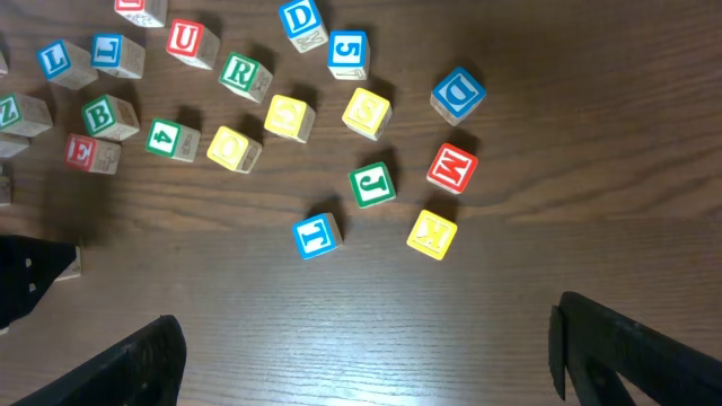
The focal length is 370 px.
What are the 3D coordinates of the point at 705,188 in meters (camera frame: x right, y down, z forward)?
(0.270, -0.010, 0.281)

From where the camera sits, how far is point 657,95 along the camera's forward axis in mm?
288

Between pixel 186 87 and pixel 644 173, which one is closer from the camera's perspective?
pixel 644 173

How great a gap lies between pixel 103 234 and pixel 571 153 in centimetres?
43.7

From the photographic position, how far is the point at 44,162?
37.3 cm

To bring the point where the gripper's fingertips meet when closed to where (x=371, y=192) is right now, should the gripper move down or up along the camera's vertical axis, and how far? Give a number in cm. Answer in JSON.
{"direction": "up", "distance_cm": 4.2}

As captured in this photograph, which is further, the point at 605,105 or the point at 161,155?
the point at 161,155

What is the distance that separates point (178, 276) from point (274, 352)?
0.116m

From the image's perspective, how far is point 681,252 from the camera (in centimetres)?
28.2

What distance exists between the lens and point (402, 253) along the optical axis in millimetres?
315

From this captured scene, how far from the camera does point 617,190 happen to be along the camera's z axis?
0.290 meters

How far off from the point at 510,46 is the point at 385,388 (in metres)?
0.310

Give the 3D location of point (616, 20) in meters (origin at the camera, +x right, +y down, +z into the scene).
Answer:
(0.210, -0.146, 0.294)

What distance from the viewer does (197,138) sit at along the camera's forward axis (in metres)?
0.342

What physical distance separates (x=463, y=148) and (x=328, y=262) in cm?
15.2

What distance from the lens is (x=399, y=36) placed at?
0.319 metres

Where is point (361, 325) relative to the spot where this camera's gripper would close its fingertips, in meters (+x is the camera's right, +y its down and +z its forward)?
(0.004, 0.073, 0.224)

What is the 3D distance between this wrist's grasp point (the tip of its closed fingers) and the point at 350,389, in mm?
260

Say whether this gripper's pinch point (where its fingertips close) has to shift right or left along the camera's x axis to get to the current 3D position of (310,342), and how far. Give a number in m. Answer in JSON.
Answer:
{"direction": "left", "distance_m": 0.041}

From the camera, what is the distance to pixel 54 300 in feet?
1.208

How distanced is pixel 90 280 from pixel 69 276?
2.2 cm

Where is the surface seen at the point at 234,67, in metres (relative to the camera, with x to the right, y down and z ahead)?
(-0.105, -0.114, 0.310)

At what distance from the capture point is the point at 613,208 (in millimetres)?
291

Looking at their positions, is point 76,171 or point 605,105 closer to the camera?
point 605,105

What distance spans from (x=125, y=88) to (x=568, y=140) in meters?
0.411
